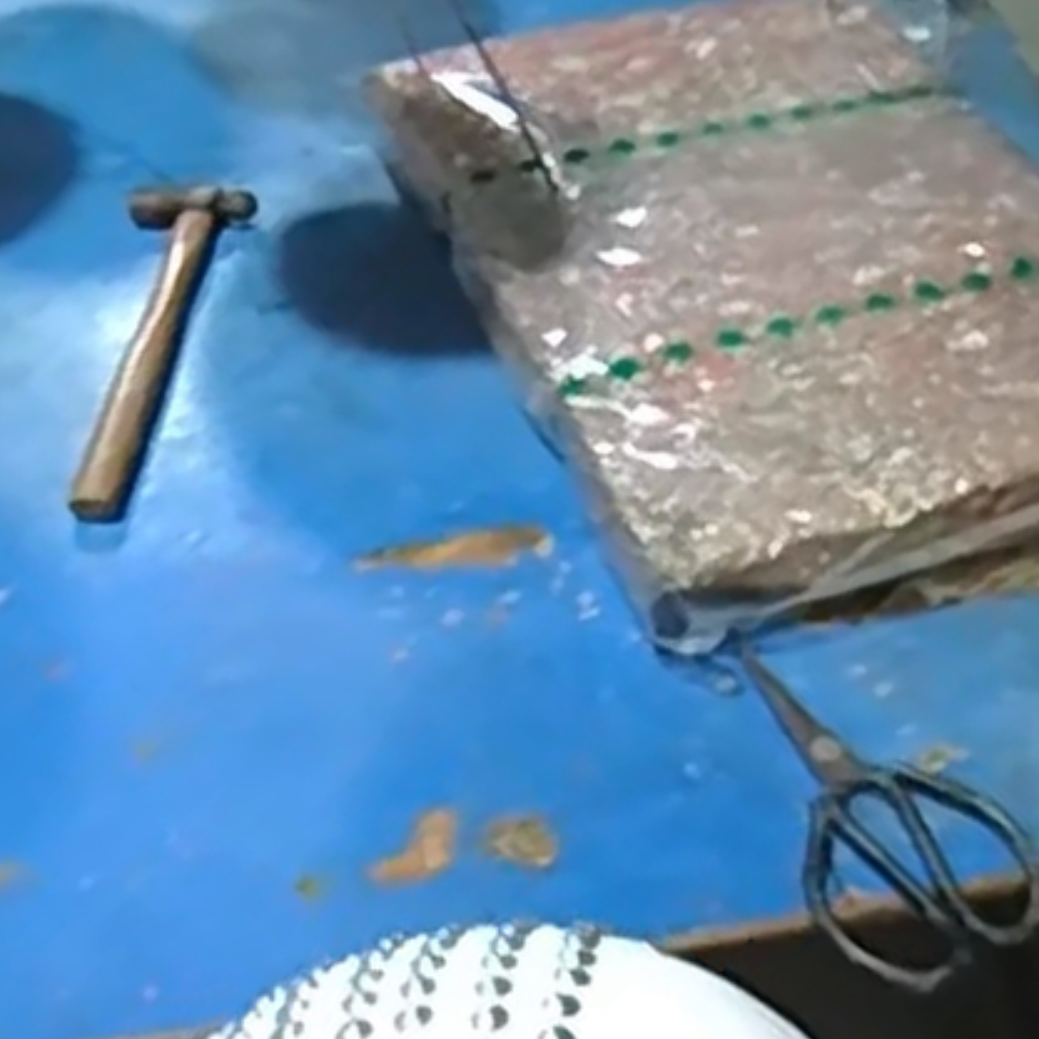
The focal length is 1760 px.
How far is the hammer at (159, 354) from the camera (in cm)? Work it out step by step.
Opposite edges: (222, 187), (77, 521)
Physical size across the line of sight: about 20.5 cm
Apparent size = sqrt((222 - 77)^2 + (521 - 187)^2) = 364 px
Distance = focal length * physical size / apparent size = 1760 * 20.5 / 364 = 99.1 cm
